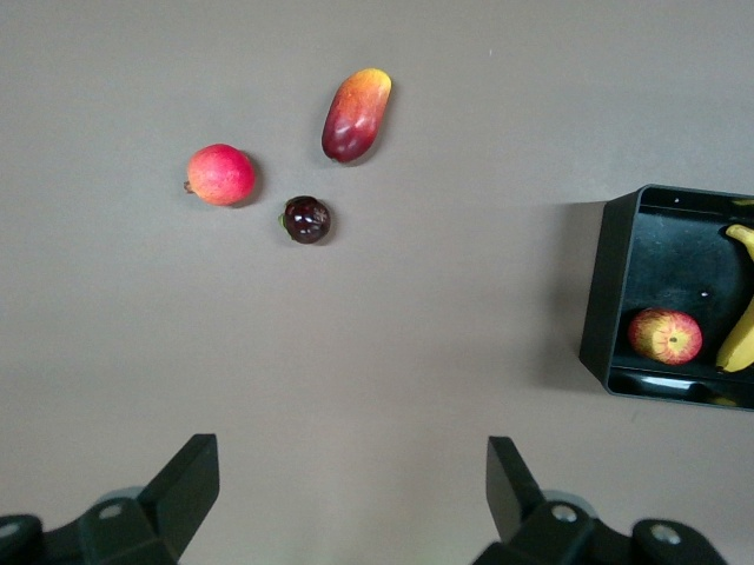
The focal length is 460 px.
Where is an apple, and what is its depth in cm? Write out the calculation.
Position in the image: (665, 334)
Edge pixels: (657, 360), (674, 311)
Apparent size = √((674 − 657)² + (360 − 311)²) = 52 px
Physical size ≈ 6.3 cm
Distance from the camera = focal length × physical size / apparent size = 460 × 6.3 / 52 = 55.7 cm
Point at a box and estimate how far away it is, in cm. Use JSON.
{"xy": [612, 294], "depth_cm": 53.8}
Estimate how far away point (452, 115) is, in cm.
58.9
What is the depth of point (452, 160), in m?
0.596
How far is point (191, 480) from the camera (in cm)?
12.9
